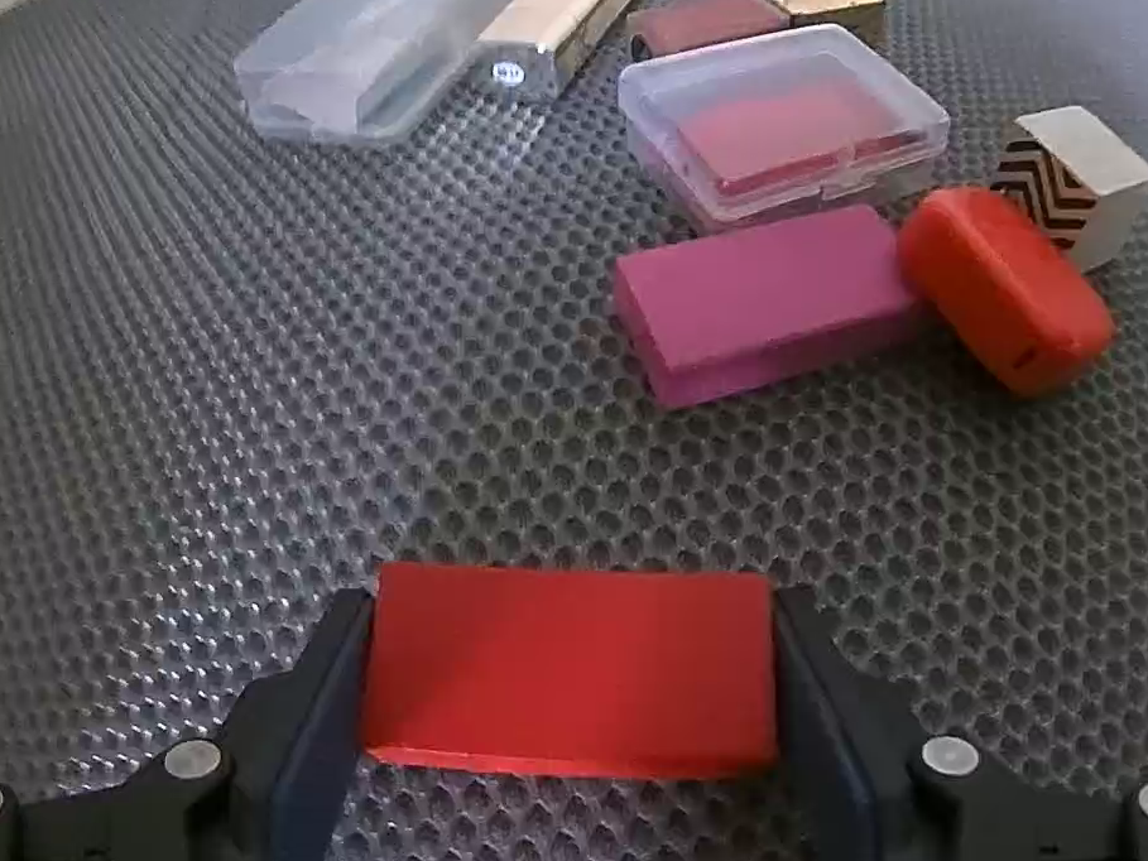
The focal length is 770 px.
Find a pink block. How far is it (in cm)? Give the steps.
Location: (762, 306)
Opposite edges: (745, 228), (783, 379)
Apparent span = √((783 − 745)² + (379 − 228)²) = 156 px
Physical span ≈ 3.5 cm
Depth = focal length × physical span ÷ apparent span = 770 × 3.5 ÷ 156 = 17.3 cm
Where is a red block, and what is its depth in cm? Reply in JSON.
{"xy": [635, 676], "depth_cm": 10.7}
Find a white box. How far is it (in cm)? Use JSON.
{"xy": [1077, 179], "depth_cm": 15.2}
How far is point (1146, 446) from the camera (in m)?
0.15
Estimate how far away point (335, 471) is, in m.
0.16
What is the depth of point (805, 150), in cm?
17.5
